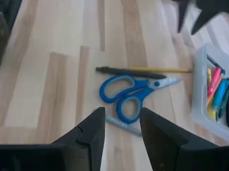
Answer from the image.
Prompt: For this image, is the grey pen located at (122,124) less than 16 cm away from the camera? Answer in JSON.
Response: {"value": false}

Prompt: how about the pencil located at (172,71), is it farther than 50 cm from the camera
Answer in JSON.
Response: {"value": false}

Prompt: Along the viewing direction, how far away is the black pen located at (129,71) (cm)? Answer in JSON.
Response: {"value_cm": 27}

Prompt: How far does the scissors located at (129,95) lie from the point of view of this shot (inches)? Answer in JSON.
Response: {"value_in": 10}

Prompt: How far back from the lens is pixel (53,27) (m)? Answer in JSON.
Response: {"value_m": 0.24}

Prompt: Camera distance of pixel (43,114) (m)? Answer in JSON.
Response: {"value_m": 0.18}

